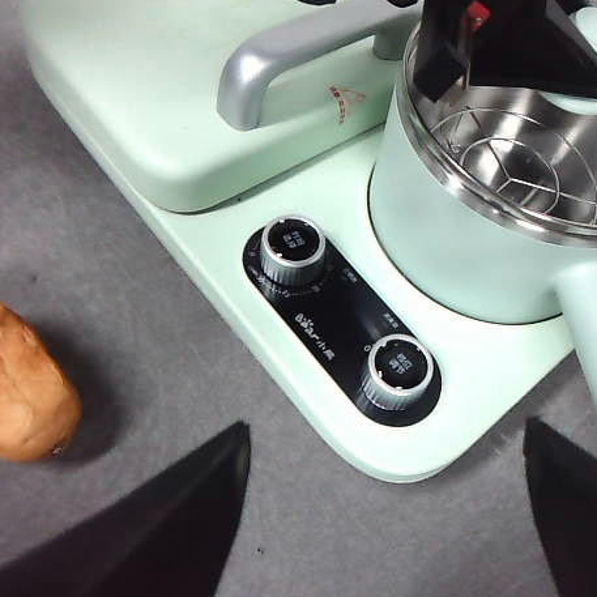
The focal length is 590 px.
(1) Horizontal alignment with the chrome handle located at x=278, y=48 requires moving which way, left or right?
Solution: Should be left.
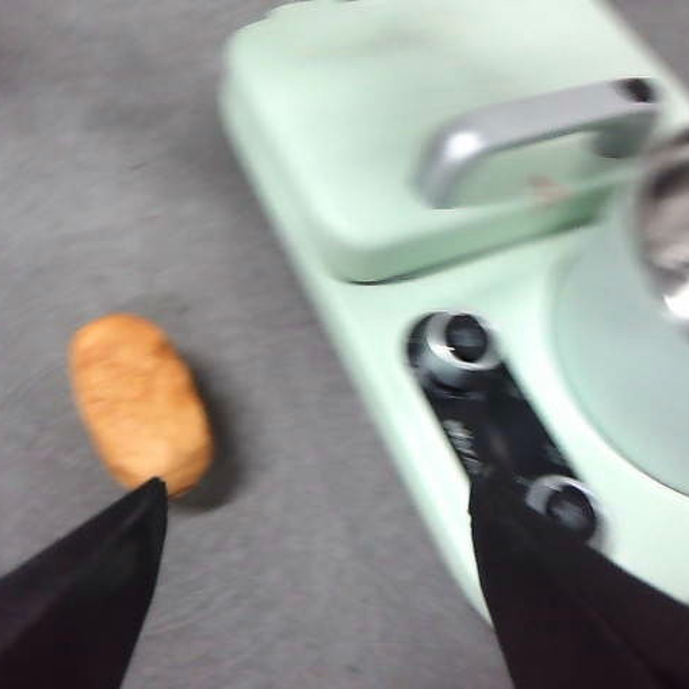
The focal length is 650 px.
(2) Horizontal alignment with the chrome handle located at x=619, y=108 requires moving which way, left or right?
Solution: Should be right.
